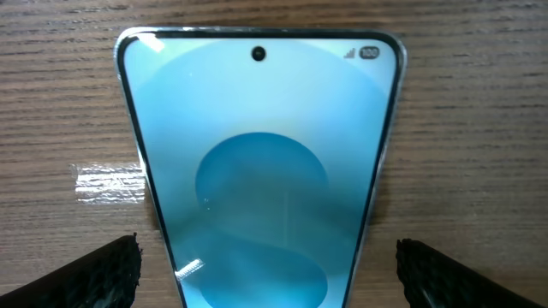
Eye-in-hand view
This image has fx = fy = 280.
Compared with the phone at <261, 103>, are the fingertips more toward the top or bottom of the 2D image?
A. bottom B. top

A. bottom

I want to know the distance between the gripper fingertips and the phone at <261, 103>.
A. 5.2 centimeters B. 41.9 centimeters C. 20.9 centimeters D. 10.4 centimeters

A. 5.2 centimeters

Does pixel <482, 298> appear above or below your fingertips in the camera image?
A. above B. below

B. below

